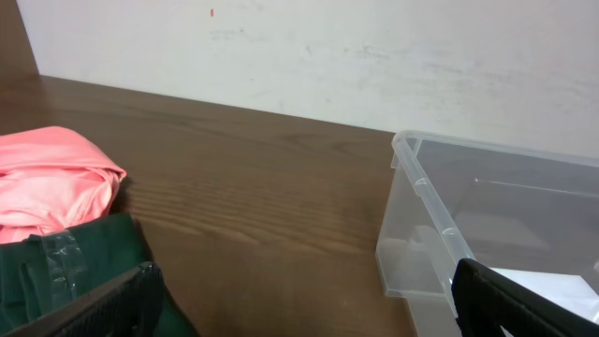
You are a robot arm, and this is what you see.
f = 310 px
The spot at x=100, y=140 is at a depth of 44cm.
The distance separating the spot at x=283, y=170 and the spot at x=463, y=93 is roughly 37cm.
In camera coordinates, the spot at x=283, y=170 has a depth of 45cm.
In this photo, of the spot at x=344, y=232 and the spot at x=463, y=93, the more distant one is the spot at x=463, y=93.
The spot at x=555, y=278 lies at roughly 33cm from the camera.
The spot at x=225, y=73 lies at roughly 58cm from the camera.
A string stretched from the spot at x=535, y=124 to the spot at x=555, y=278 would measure 36cm.
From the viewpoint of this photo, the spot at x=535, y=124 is 57cm away.
